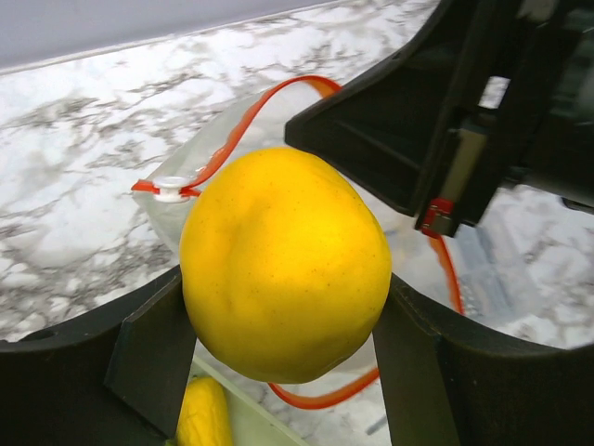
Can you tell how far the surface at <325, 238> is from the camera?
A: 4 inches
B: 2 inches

A

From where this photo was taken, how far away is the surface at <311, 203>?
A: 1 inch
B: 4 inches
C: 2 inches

B

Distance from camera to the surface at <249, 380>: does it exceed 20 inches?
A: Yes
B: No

B

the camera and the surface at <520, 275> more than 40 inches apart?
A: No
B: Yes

A

